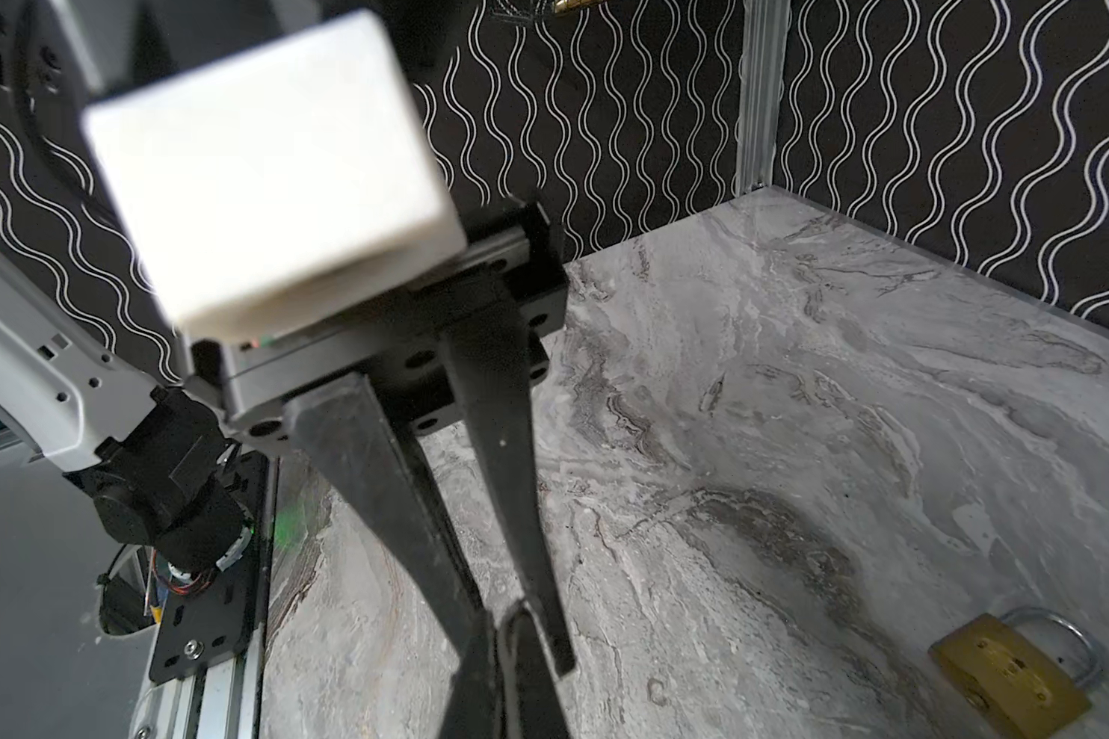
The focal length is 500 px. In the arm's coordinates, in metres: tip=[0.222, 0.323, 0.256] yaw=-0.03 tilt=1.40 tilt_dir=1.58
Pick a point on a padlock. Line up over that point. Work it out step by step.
Padlock: pixel (1017, 687)
Going straight down, the gripper lands at: (495, 638)
Error right in the image ≈ 0.223 m
Error up in the image ≈ 0.060 m, ignoring height (the point only appears below the landing spot because of the viewpoint)
Image right, in the arm's axes = (cos(yaw), sin(yaw)) = (cos(-0.03), sin(-0.03)) = (1.000, -0.030)
Image up, in the arm's axes = (-sin(yaw), cos(yaw)) = (0.030, 1.000)
Move = error right * image right + error up * image up = 0.223 * (1.000, -0.030) + 0.060 * (0.030, 1.000) = (0.225, 0.053) m
New position = tip + move = (0.222, 0.323) + (0.225, 0.053) = (0.447, 0.376) m
Length of the move = sqrt(0.225^2 + 0.053^2) = 0.231 m
Already lined up (within 0.02 m)? 0.231 >= 0.02, so no
